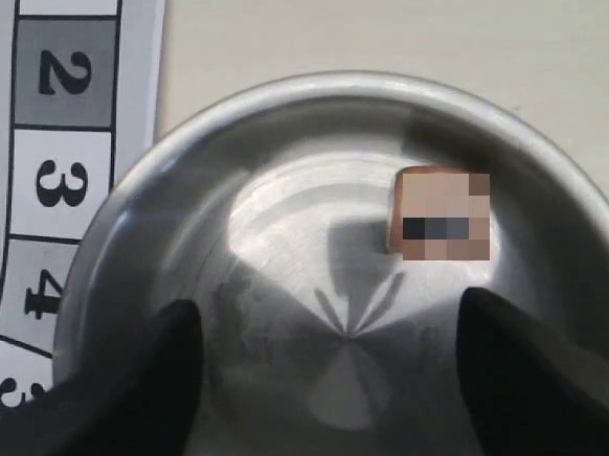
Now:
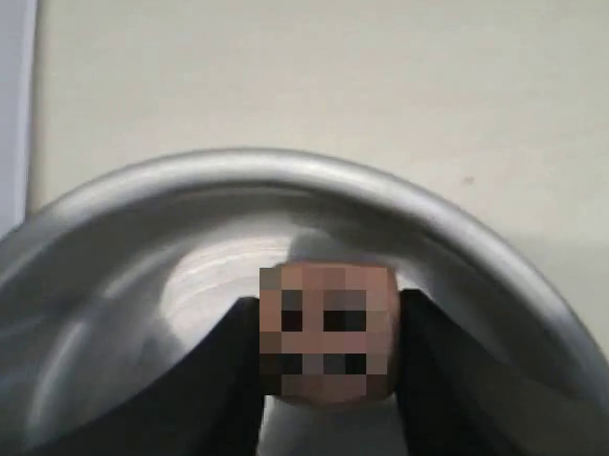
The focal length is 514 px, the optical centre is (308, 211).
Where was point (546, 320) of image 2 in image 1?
[577, 200]
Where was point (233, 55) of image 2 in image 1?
[322, 3]
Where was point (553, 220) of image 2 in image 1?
[585, 141]
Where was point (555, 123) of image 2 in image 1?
[590, 61]
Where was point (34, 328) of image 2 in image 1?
[170, 216]
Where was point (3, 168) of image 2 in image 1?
[134, 96]
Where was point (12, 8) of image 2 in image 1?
out of view
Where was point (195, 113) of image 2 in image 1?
[289, 52]
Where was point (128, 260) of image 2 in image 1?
[239, 167]
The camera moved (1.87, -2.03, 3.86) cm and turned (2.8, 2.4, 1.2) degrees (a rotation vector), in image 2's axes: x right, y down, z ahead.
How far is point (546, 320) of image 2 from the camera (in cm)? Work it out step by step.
Match in image 1: (577, 200)
Lens distortion: small
With the camera's turn undone = (577, 200) rotated by (-2.8, -2.4, -1.2) degrees = (550, 220)
Disparity in y = 220 - 320 = -100 px
Pixels from centre = 220 - 211 = 9 px
Depth = (focal length * move down - pixels from centre * move ahead) / disparity = (514 * (-2.03) - 9 * 3.86) / (-100) = (-1043.42 - 34.74) / (-100) = -1078.16 / (-100) = 10.8 cm
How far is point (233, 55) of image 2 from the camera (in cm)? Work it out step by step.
Match in image 1: (322, 3)
Lens distortion: small
With the camera's turn undone = (322, 3) rotated by (-2.8, -2.4, -1.2) degrees = (296, 32)
Disparity in x = 296 - 233 = 63 px
Pixels from centre = 296 - 308 = -12 px
Depth = (focal length * move right - pixels from centre * move ahead) / disparity = (514 * 1.87 - (-12) * 3.86) / 63 = (961.18 - (-46.32)) / 63 = 1007.5 / 63 = 16.0 cm
